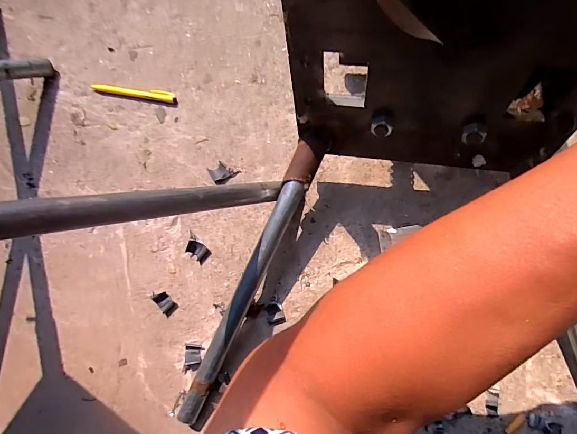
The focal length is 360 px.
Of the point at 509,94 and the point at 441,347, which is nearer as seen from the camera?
the point at 441,347

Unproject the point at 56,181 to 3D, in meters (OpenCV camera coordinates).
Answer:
(-0.333, -0.050, 0.536)

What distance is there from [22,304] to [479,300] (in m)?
0.586

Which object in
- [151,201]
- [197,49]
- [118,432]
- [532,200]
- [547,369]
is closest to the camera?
[532,200]

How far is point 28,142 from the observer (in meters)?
0.549

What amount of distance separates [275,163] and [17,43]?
43.9 cm

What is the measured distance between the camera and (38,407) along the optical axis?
1.610ft

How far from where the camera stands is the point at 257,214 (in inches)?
19.13

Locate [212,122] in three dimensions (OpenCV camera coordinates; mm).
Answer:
(-105, -131, 512)

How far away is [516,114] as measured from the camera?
0.328 meters

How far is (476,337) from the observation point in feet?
0.520

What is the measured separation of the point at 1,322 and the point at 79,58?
392mm

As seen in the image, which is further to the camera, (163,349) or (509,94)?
(163,349)

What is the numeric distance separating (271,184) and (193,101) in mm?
191

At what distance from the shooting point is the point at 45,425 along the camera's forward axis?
484 millimetres

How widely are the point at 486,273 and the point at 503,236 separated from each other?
0.018 m

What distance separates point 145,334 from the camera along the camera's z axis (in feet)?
1.589

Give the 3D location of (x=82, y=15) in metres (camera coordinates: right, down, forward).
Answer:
(-0.306, -0.299, 0.563)

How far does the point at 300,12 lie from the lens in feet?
0.913

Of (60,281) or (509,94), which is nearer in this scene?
(509,94)

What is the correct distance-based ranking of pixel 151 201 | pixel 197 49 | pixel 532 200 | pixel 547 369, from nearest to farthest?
pixel 532 200 → pixel 151 201 → pixel 547 369 → pixel 197 49

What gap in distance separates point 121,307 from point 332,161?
346mm

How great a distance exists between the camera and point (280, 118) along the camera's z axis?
0.495 m
